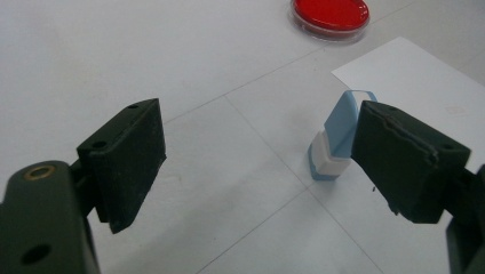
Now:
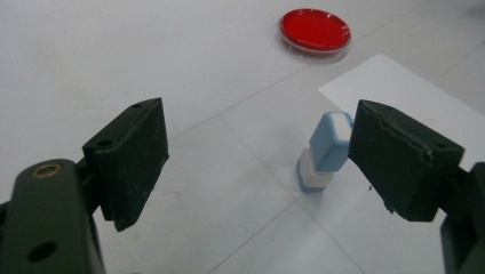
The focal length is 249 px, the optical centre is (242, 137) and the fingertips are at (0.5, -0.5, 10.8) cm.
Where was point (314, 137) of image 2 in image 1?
[330, 120]
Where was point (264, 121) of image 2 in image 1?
[274, 103]
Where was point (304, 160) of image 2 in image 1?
[318, 145]
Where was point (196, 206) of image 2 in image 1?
[198, 190]
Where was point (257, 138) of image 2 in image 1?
[266, 121]
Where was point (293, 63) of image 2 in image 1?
[306, 43]
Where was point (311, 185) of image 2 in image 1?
[324, 172]
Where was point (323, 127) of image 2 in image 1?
[342, 107]
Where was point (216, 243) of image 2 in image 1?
[219, 231]
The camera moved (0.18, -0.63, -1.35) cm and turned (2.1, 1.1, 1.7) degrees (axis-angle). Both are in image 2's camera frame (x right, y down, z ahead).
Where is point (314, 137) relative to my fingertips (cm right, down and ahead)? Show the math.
Same point in image 1: (330, 120)
Lens distortion: small
Corrected for the turn = (330, 120) rotated by (-2.1, -1.1, -1.7) degrees = (324, 127)
Parallax in x = 324 - 314 = 10 px
Pixels from centre = 324 - 242 = 82 px
Depth = (focal length * move right - pixels from centre * move ahead) / parallax = (249 * 0.18 - 82 * (-1.35)) / 10 = (44.82 - (-110.7)) / 10 = 155.52 / 10 = 15.6 cm
Right of the camera = (x - centre x) * depth / focal length = (314 - 242) * 15.6 / 249 = 4.5 cm
Down from the camera = (y - centre y) * depth / focal length = (137 - 137) * 15.6 / 249 = 0.0 cm
From the fingertips = (right, down, depth) - fingertips = (4.5, 0.0, 15.6) - (0.5, -0.5, 10.8) = (4.0, 0.5, 4.8) cm
Would the fingertips close on that exact spot? no
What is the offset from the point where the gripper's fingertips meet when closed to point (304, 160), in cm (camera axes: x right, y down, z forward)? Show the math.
Same point in image 1: (318, 145)
Lens distortion: small
Corrected for the turn = (318, 145) rotated by (-2.1, -1.1, -1.7) degrees = (313, 152)
Parallax in x = 313 - 304 = 9 px, too small to triangulate
Depth by eye: about 16.6 cm
Right of the camera = (x - centre x) * depth / focal length = (304 - 242) * 16.6 / 249 = 4.1 cm
Down from the camera = (y - centre y) * depth / focal length = (160 - 137) * 16.6 / 249 = 1.5 cm
From the fingertips = (right, down, depth) - fingertips = (4.1, 1.5, 16.6) - (0.5, -0.5, 10.8) = (3.6, 2.0, 5.8) cm
Would the fingertips close on that exact spot? no
